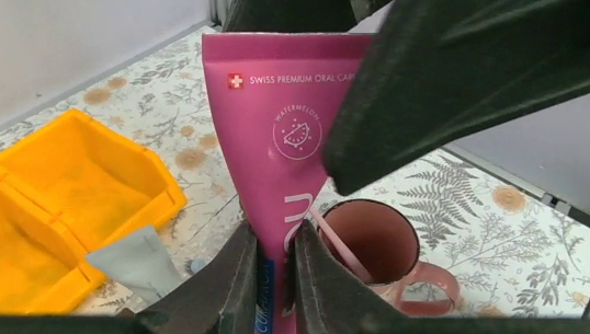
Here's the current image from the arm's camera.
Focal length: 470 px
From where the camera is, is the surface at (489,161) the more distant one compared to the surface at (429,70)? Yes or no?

Yes.

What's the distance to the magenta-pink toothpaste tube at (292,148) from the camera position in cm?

I'd say 11.9 centimeters.

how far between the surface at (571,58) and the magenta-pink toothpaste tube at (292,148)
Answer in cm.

About 6.8 centimeters, straight-line.

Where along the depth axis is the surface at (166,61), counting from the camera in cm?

Roughly 77.5 centimeters from the viewpoint.

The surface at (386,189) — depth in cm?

Approximately 60.4 centimeters.

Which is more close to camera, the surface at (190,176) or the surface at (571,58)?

Closer: the surface at (571,58)

